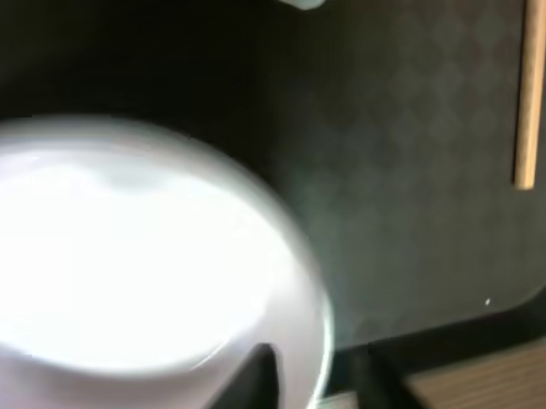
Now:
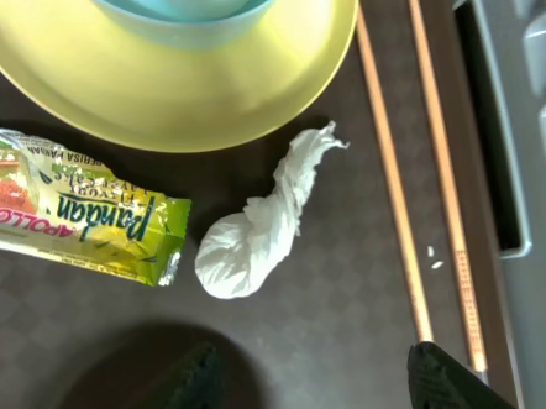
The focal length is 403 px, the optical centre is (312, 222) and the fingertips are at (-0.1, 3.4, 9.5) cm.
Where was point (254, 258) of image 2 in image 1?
out of view
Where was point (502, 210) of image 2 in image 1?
out of view
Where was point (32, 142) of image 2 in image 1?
out of view
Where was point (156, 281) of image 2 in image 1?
out of view
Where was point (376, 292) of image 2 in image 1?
[480, 52]
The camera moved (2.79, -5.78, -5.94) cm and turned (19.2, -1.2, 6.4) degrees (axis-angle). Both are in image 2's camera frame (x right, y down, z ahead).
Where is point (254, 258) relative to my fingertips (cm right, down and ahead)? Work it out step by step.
In image 1: out of view, so can't triangulate
Estimated depth ≈ 18.5 cm
Right of the camera = (x − centre x) × depth ÷ focal length = (254 − 312) × 18.5 ÷ 403 = -2.7 cm
Down from the camera = (y − centre y) × depth ÷ focal length = (258 − 222) × 18.5 ÷ 403 = 1.7 cm
From the fingertips = (right, down, depth) − fingertips = (-2.7, 1.7, 18.5) − (-0.1, 3.4, 9.5) = (-2.6, -1.7, 9.0) cm
Would closing now pinch that exact spot? no
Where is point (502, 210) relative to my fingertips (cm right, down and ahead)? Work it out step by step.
In image 1: out of view, so can't triangulate
Estimated depth ≈ 22.9 cm
Right of the camera = (x − centre x) × depth ÷ focal length = (502 − 312) × 22.9 ÷ 403 = 10.8 cm
Down from the camera = (y − centre y) × depth ÷ focal length = (210 − 222) × 22.9 ÷ 403 = -0.7 cm
From the fingertips = (right, down, depth) − fingertips = (10.8, -0.7, 22.9) − (-0.1, 3.4, 9.5) = (10.9, -4.1, 13.4) cm
Would closing now pinch that exact spot? no
